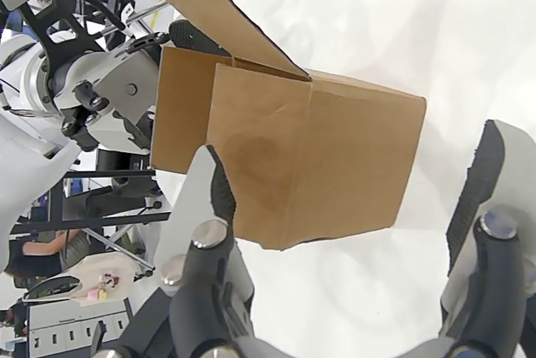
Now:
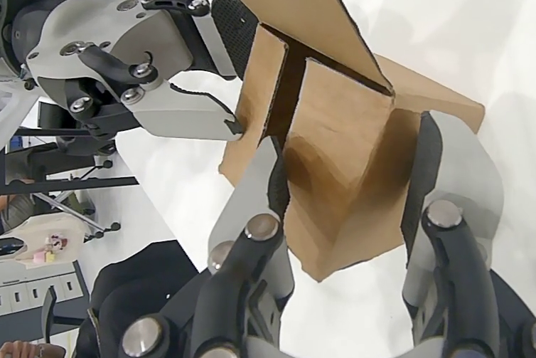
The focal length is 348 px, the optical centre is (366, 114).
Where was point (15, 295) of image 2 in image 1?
[70, 333]
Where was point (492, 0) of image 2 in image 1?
[426, 13]
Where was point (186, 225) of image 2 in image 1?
hidden
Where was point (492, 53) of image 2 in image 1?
[428, 58]
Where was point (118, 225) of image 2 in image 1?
hidden
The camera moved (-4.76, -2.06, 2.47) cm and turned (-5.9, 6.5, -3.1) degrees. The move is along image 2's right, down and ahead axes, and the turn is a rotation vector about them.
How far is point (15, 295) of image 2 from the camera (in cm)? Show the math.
In image 1: (70, 333)
Lens distortion: too large to triangulate
Estimated depth: about 188.2 cm
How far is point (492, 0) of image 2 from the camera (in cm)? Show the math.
In image 1: (426, 13)
Lens distortion: small
With the camera's turn undone = (426, 13) rotated by (5.9, -6.5, 3.1) degrees = (394, -23)
Parallax in x = 394 - 492 = -98 px
Pixels from centre = 394 - 366 = 28 px
Depth = (focal length * move right - pixels from centre * move ahead) / parallax = (348 * (-4.76) - 28 * 2.47) / (-98) = (-1656.48 - 69.16) / (-98) = -1725.64 / (-98) = 17.6 cm
